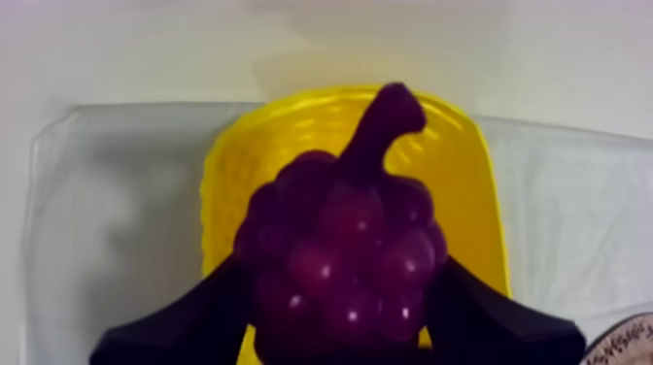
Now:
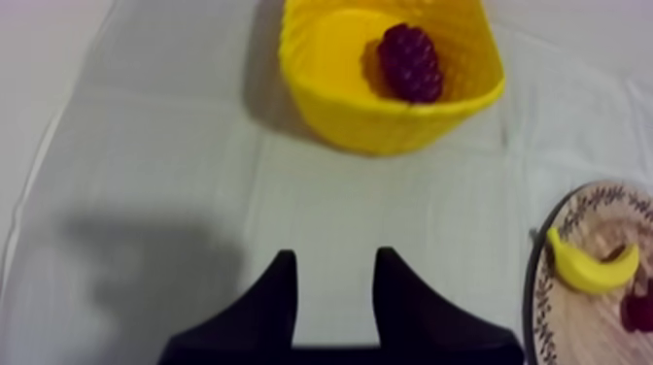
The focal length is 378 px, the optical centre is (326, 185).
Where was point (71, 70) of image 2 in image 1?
[10, 279]
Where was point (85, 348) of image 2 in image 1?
out of view
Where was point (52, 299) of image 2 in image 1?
out of view
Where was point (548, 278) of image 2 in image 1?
out of view
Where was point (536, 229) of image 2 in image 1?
out of view
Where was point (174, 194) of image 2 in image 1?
out of view
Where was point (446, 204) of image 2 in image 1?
out of view
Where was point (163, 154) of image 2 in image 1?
out of view
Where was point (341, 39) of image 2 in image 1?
hidden
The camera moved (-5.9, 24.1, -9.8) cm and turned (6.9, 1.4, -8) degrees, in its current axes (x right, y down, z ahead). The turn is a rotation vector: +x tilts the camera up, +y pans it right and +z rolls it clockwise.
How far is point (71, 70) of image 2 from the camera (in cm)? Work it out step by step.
Match in image 1: (10, 279)
Lens distortion: too large to triangulate
Depth by eye: about 38.7 cm
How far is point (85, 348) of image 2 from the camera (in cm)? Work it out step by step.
Match in image 1: out of view, so can't triangulate
Depth by eye: about 28.1 cm
